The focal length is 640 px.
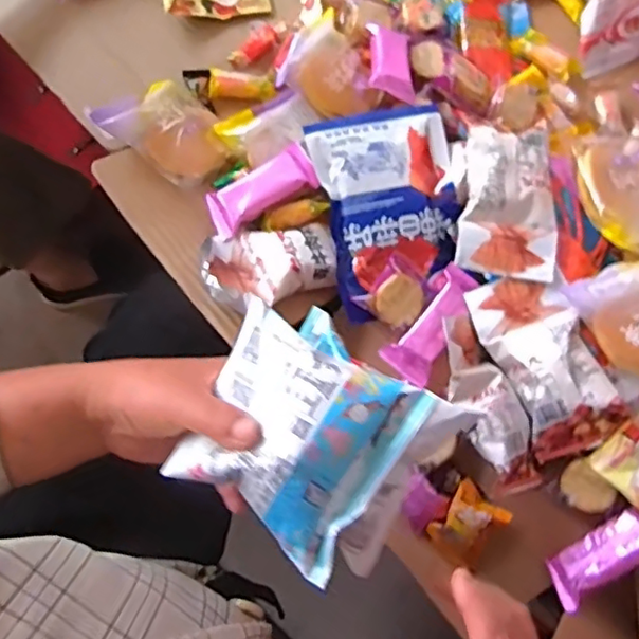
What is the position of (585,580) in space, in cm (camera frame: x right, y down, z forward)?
(19.0, 18.6, 45.7)

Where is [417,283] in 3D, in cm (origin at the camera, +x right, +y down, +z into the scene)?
(7.9, -3.0, 51.8)

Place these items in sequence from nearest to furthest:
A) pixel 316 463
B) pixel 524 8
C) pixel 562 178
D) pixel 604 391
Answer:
pixel 316 463 → pixel 604 391 → pixel 562 178 → pixel 524 8

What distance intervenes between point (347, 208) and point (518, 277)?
14.7 centimetres

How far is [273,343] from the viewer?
373 millimetres

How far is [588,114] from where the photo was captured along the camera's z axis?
0.593 metres

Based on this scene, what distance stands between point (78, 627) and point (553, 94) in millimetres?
555

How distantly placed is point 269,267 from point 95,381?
0.173 metres

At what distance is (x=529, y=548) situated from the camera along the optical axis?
507mm

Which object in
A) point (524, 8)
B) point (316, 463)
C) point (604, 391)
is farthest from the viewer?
point (524, 8)

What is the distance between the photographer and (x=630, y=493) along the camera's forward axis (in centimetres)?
45.3

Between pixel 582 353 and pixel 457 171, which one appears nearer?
pixel 582 353

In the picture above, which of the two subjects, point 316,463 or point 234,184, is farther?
point 234,184

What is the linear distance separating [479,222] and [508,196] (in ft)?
0.095

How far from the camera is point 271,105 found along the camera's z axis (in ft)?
1.884

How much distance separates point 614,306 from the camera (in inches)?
18.30

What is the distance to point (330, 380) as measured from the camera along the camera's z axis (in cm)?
34.9

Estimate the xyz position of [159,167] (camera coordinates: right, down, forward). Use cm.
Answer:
(-13.7, -13.0, 54.9)

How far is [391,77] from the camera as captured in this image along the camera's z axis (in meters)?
0.552

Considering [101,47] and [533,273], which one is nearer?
[533,273]

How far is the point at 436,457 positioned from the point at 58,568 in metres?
0.293

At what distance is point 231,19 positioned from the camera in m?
0.632

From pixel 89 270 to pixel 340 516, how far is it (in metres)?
0.755
